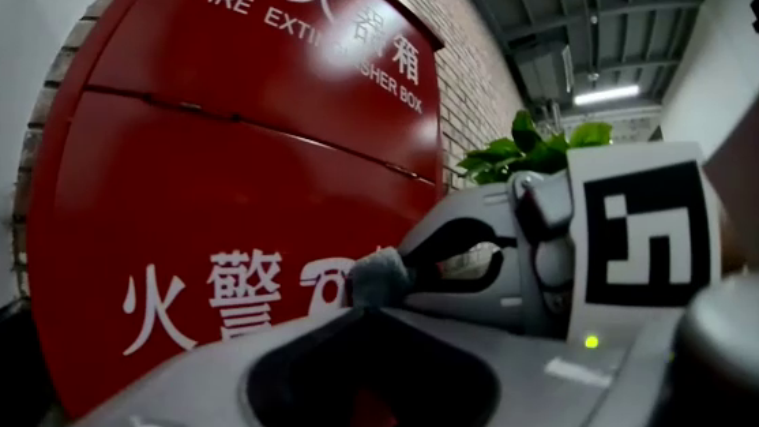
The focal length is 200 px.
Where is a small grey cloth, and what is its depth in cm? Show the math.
Location: (382, 278)
Edges: (350, 280), (410, 274)
Apparent size = √((410 − 350)² + (280 − 274)²) = 60 px
Real size ≈ 4.3 cm
Depth = focal length × real size / apparent size = 200 × 4.3 / 60 = 14.3 cm
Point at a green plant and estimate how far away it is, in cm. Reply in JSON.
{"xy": [481, 160], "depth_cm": 52.3}
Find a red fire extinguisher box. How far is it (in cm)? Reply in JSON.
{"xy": [243, 135], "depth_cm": 10.4}
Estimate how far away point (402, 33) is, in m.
0.20
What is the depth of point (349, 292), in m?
0.15
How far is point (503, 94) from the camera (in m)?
1.49
